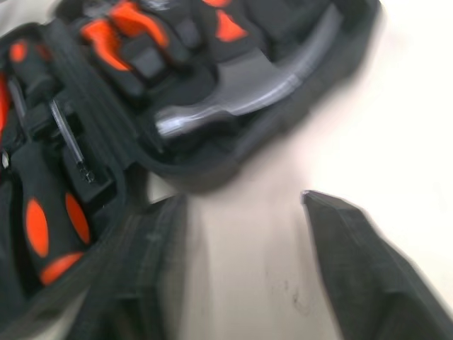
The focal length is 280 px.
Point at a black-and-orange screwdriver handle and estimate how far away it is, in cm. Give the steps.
Position in the image: (33, 74)
Opposite edges: (18, 76), (44, 62)
Span in the image = √((44 - 18)² + (76 - 62)²) = 30 px
Actual span ≈ 2.0 cm
Depth = focal length × actual span / span in the image = 280 × 2.0 / 30 = 18.7 cm
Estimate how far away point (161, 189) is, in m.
0.136
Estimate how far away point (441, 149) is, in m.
0.117
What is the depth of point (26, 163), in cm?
14.7
